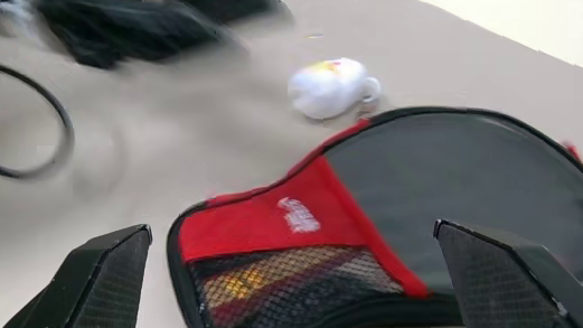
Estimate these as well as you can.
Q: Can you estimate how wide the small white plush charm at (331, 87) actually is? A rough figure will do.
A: 5 cm
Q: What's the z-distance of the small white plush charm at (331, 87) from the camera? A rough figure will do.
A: 34 cm
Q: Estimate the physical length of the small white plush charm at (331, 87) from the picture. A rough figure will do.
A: 7 cm
